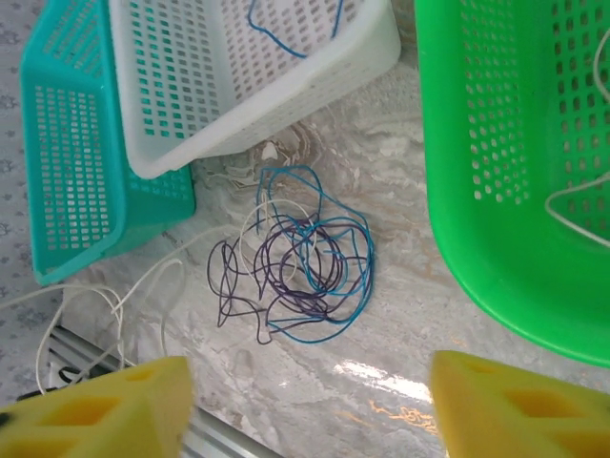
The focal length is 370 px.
farthest of the surface at (x=571, y=313) and the surface at (x=114, y=311) ... the surface at (x=114, y=311)
the surface at (x=315, y=176) z distance from camera ... 33 centimeters
depth of the surface at (x=33, y=94) ... 54 centimeters
the surface at (x=352, y=372) range from camera ... 30 centimeters
the surface at (x=325, y=132) z distance from camera ... 33 centimeters
range to the surface at (x=266, y=15) ... 37 centimeters
